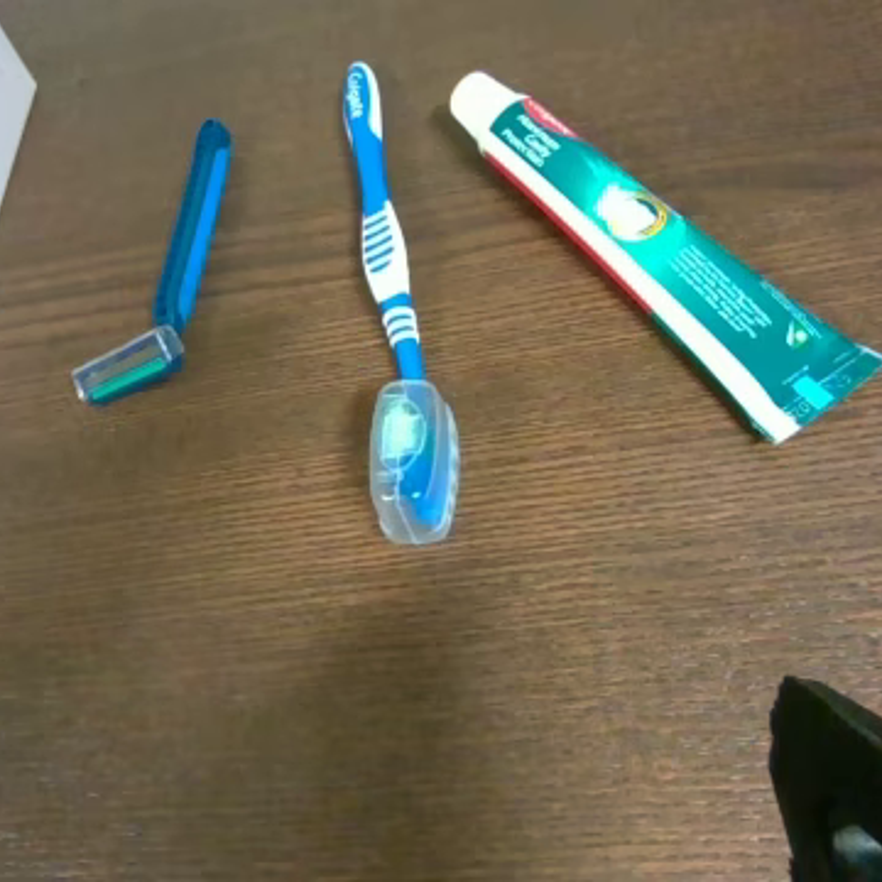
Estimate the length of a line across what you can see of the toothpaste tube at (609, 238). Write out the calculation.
True size: about 12.7 cm
Opposite edges: (473, 139), (834, 404)
Apparent size = sqrt((834 - 473)^2 + (404 - 139)^2) = 448 px
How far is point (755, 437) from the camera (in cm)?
19.3
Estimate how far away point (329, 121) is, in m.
0.287
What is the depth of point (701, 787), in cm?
15.9
